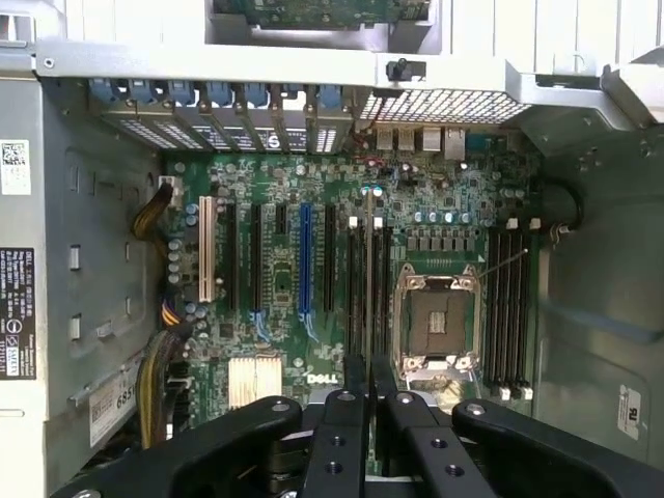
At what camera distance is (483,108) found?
9.51 inches

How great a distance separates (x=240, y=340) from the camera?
34.9 centimetres

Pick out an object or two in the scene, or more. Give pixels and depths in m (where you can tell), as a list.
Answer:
- ram (368,275)
- processor socket (437,322): 0.358 m

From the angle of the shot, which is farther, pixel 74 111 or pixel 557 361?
pixel 557 361

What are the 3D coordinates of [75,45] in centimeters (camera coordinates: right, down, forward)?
(-11.8, -9.6, 18.6)

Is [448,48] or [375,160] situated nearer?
[375,160]

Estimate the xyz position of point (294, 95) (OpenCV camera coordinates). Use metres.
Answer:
(-0.020, -0.086, 0.222)

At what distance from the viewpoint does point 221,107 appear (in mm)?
230

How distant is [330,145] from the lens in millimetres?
313

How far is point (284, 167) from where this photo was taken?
1.133ft

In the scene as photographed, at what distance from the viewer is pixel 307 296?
1.119ft

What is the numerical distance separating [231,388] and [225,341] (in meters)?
0.040

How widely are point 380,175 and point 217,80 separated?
0.604 feet

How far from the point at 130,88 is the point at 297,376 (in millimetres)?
249

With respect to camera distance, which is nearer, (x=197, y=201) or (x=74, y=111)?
(x=74, y=111)

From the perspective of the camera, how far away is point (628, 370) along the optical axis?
0.264m

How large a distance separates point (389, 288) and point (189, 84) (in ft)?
0.730

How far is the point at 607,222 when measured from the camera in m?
0.283
